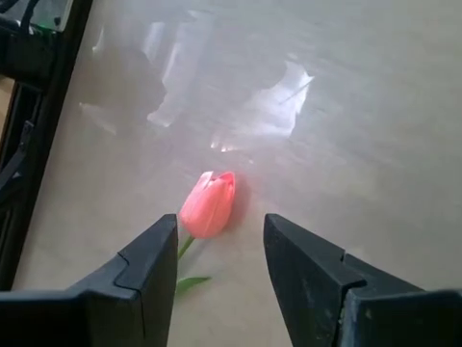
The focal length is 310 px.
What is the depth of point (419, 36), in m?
0.167
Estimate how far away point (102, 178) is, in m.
0.297
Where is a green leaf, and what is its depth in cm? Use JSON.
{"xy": [188, 282], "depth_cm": 23.8}
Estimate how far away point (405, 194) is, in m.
0.167
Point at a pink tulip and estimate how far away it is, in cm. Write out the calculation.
Pixel: (207, 206)
Endpoints: (193, 237), (225, 172)
Apparent size = sqrt((225 - 193)^2 + (237 - 172)^2) = 72 px
Actual size: about 4.9 cm
Depth = focal length * actual size / apparent size = 310 * 4.9 / 72 = 21.1 cm
